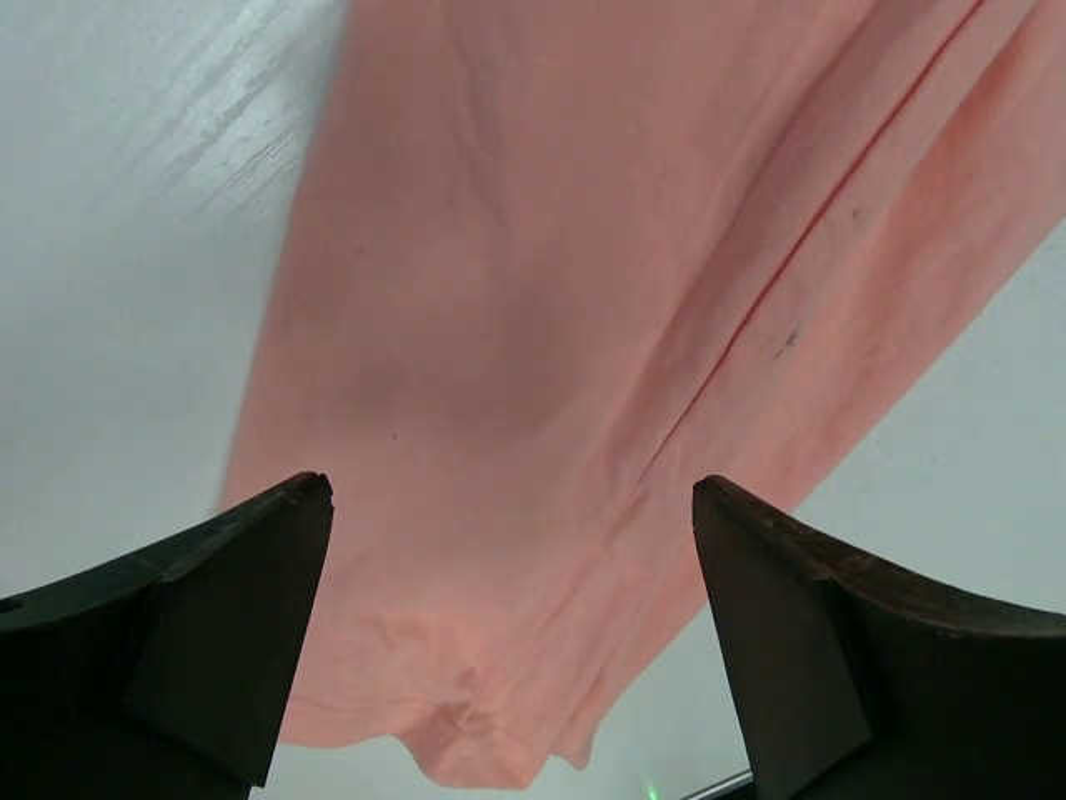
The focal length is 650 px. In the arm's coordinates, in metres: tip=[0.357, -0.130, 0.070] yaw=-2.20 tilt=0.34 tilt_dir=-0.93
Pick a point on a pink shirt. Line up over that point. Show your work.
Pink shirt: at (620, 250)
Where the gripper would land: (500, 379)
Error right in the image ≈ 0.033 m
Error up in the image ≈ 0.038 m
Image right, in the arm's axes = (cos(yaw), sin(yaw)) = (cos(-2.20), sin(-2.20)) = (-0.589, -0.808)
Image up, in the arm's axes = (-sin(yaw), cos(yaw)) = (0.808, -0.589)
Move = error right × image right + error up × image up = 0.033 × (-0.589, -0.808) + 0.038 × (0.808, -0.589) = (0.011, -0.049) m
Target = tip + move = (0.357, -0.130) + (0.011, -0.049) = (0.368, -0.179) m
Length of the move = √(0.011² + (-0.049)²) = 0.050 m
Already lined up (within 0.02 m)? 0.050 ≥ 0.02, so no
